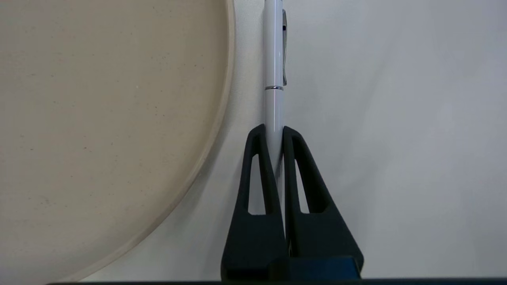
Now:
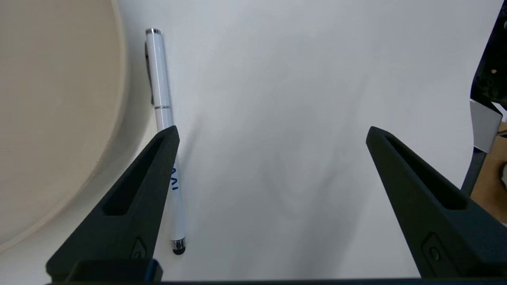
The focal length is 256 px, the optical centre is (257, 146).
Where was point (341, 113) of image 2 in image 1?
[430, 98]
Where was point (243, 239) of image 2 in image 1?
hidden
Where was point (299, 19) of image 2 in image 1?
out of view
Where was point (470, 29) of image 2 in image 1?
out of view
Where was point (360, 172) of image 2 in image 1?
[446, 167]
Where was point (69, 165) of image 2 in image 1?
[124, 157]
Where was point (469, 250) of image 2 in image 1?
on the gripper
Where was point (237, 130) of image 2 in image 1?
[314, 116]
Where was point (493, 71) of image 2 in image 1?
out of view
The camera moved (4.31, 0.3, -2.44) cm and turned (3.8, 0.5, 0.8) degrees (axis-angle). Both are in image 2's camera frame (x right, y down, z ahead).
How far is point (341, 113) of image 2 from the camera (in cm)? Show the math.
Same point in image 1: (430, 98)
Lens distortion: small
With the camera's turn undone = (430, 98) rotated by (-3.8, -0.5, -0.8) degrees = (424, 113)
Parallax in x = 424 - 341 = 83 px
Pixels from centre = 424 - 257 = 167 px
Depth = (focal length × move right - pixels from centre × move ahead) / parallax = (256 × 4.31 - 167 × (-2.44)) / 83 = (1103.36 - (-407.48)) / 83 = 1510.84 / 83 = 18.2 cm
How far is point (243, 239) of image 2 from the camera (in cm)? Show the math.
Same point in image 1: hidden, so can't triangulate
Depth by eye ≈ 17.0 cm
